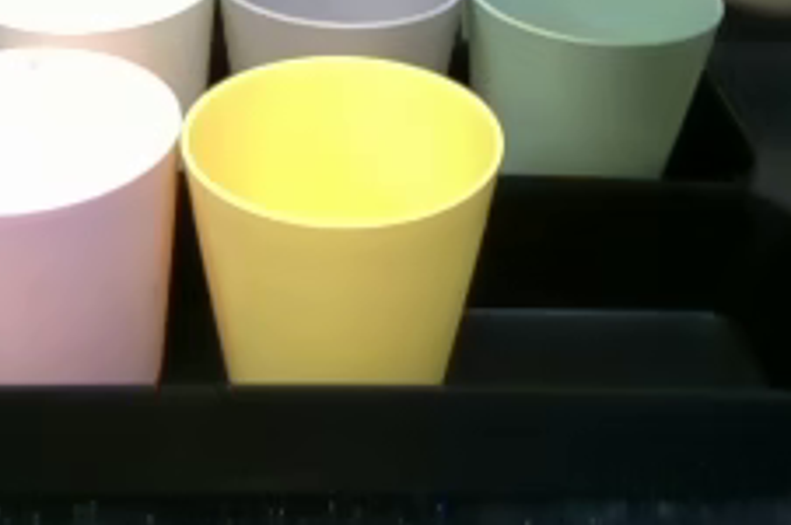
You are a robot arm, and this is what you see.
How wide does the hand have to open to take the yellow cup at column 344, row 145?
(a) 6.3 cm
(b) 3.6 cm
a
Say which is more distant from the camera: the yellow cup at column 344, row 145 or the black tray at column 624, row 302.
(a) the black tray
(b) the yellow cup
a
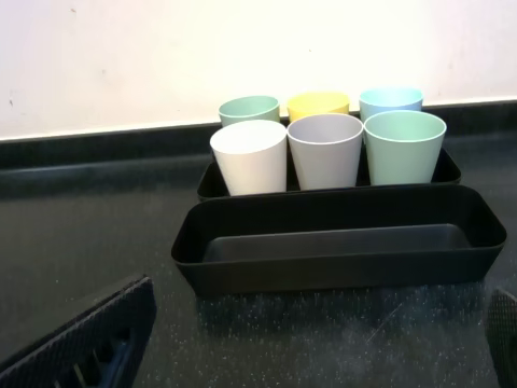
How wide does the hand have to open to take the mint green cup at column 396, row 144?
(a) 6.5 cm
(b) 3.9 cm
a
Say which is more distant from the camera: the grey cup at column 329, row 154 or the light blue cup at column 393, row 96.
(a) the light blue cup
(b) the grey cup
a
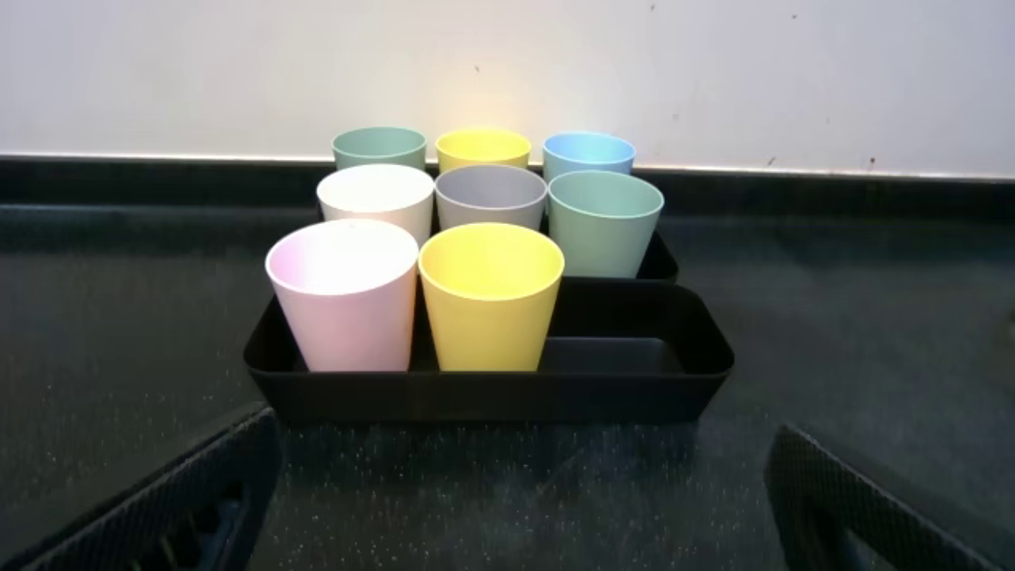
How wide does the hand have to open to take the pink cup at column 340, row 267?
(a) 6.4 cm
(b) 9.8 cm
a
